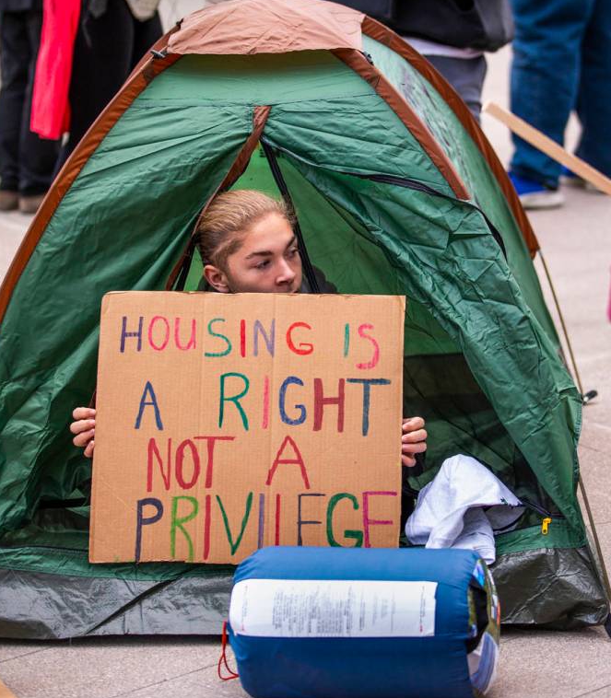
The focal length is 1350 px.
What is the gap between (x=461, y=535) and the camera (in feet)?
9.93

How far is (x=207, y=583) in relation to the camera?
120 inches

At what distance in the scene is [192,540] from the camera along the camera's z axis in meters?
3.01

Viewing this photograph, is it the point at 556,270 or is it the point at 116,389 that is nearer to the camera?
the point at 116,389

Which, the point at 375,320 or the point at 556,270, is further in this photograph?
the point at 556,270

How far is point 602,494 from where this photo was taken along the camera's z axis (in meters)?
3.70

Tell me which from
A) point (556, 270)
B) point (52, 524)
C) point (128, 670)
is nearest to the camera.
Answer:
point (128, 670)

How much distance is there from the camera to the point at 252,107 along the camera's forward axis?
124 inches

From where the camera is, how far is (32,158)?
253 inches

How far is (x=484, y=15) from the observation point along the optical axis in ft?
16.0

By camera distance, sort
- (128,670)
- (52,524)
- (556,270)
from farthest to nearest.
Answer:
(556,270) → (52,524) → (128,670)

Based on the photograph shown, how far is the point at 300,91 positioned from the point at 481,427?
43.8 inches

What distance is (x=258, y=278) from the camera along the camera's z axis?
3255 mm

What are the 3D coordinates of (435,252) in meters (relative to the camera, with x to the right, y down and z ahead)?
(0.30, -0.22, 3.11)

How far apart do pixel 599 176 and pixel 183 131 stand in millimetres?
1854

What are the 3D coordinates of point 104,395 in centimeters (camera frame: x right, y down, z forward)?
(-45, 10, 304)

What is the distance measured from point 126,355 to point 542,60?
4.04m

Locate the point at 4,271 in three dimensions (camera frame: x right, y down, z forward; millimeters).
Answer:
(-1321, -341, 5908)

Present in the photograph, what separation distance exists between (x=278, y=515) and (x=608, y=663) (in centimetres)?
77

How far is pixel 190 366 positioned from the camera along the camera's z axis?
3.04 m

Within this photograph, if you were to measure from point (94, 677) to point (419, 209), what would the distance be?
126 centimetres

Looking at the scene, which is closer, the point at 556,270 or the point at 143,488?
the point at 143,488

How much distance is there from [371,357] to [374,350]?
0.06 feet
